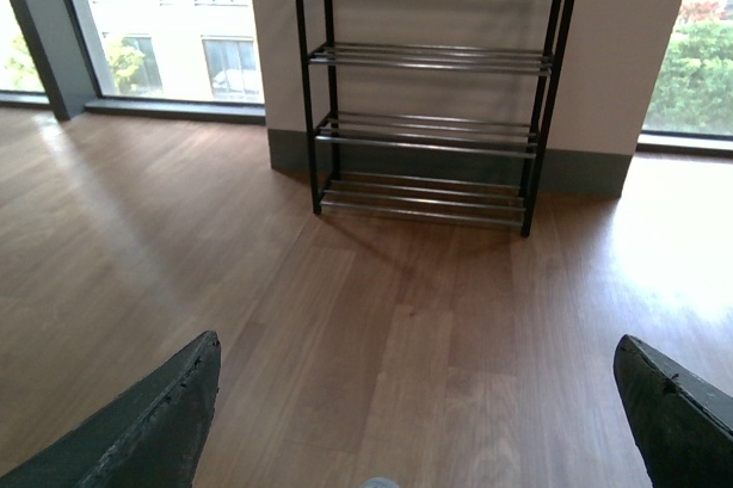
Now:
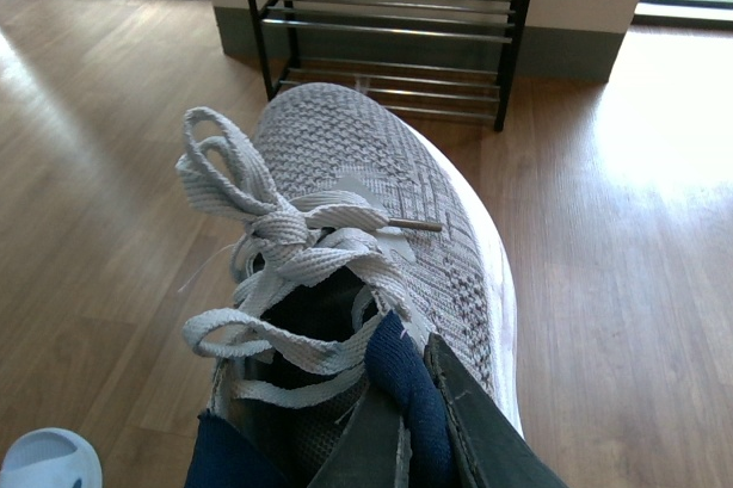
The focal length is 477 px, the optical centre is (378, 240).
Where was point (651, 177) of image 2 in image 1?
[674, 278]
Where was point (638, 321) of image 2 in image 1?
hidden
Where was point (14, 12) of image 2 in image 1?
[90, 133]
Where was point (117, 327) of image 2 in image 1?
hidden
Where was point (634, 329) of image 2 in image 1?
hidden
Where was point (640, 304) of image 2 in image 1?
hidden
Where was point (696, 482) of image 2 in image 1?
out of view
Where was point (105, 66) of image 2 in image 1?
[165, 176]
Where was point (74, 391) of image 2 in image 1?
hidden
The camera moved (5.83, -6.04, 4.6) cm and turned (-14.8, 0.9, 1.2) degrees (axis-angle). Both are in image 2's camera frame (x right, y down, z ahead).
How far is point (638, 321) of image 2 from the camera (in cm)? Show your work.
In image 1: hidden, so can't triangulate
Depth by eye ≈ 67.2 cm
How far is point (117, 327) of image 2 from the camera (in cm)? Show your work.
In image 1: hidden, so can't triangulate
Depth by eye ≈ 67.0 cm
